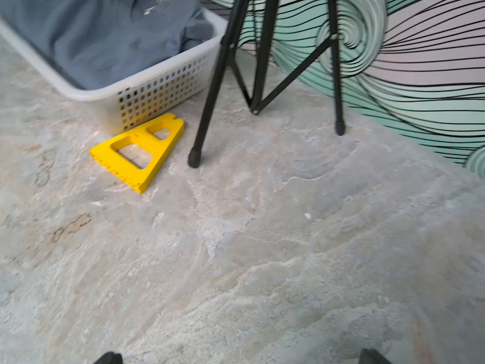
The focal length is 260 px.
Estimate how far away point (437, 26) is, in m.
0.379
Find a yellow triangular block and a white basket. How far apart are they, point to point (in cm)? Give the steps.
Yellow triangular block: pixel (139, 136), depth ≈ 37.9 cm
White basket: pixel (139, 96), depth ≈ 36.2 cm
Difference across the image ≈ 5.0 cm
Depth difference = 37.9 - 36.2 = 1.7 cm
Straight-line distance = √(difference across the image² + depth difference²) = √(5.0² + 1.7²) = 5.3 cm
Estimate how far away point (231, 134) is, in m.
0.401
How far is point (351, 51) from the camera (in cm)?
47.7
